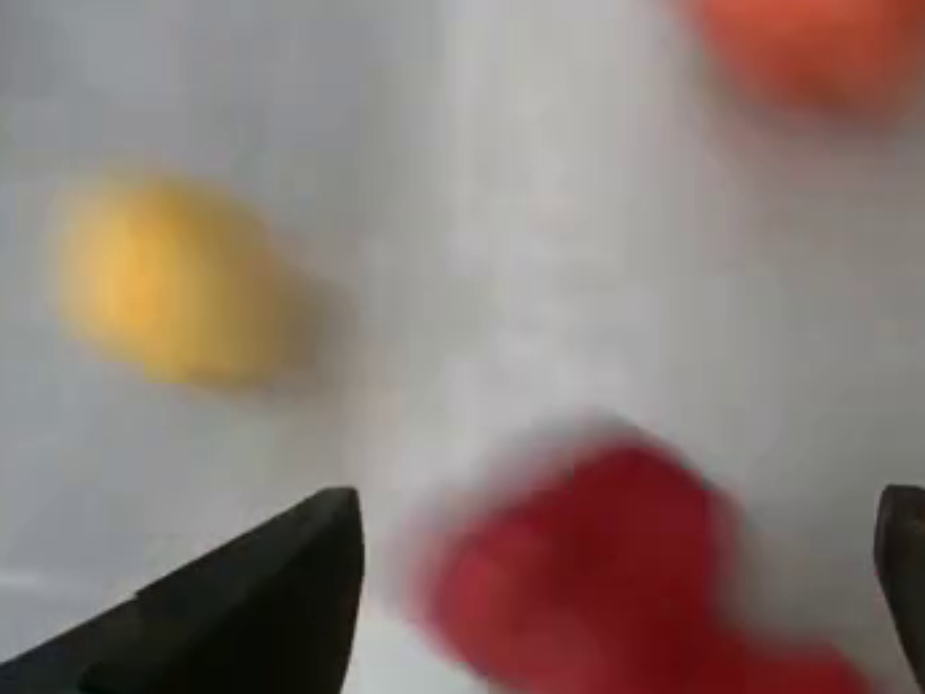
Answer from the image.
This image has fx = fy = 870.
(1) Is the yellow lemon at x=175, y=288 to your left, gripper-wise? Yes or no?
Solution: Yes
